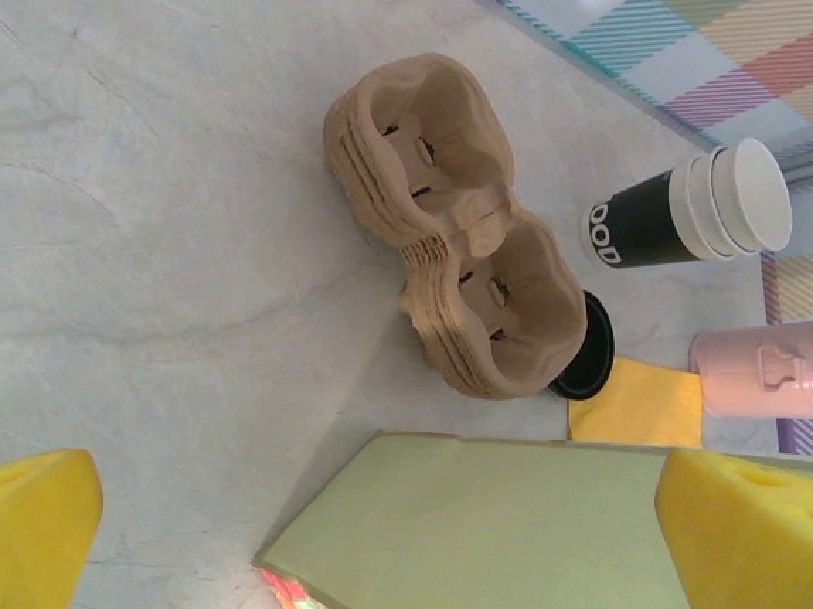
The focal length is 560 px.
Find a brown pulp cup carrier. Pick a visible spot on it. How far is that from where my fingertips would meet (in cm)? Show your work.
Where the fingertips would meet: at (379, 481), depth ≈ 9.3 cm
Brown pulp cup carrier: at (418, 152), depth ≈ 37.2 cm
Ahead = object depth - fingertip depth = 37.2 - 9.3 = 27.9 cm
Right of the fingertips ≈ 2.9 cm
Down from the fingertips ≈ -11.4 cm
Straight-line distance = √(ahead² + right² + down²) = √(27.9² + 2.9² + (-11.4)²) = 30.3 cm
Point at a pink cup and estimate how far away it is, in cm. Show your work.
Location: (761, 371)
Edges: (757, 328), (766, 415)
Size in the image = √((766 - 757)² + (415 - 328)²) = 87 px
Actual size ≈ 8.4 cm
Depth = focal length × actual size / size in the image = 560 × 8.4 / 87 = 54.1 cm
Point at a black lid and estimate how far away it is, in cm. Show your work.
Location: (585, 376)
Edges: (572, 399), (606, 311)
Size in the image = √((606 - 572)² + (399 - 311)²) = 94 px
Actual size ≈ 8.1 cm
Depth = focal length × actual size / size in the image = 560 × 8.1 / 94 = 48.3 cm
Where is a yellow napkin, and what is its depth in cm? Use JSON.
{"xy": [647, 404], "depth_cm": 51.8}
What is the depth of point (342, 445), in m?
0.345
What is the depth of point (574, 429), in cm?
45.8
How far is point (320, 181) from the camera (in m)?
0.374
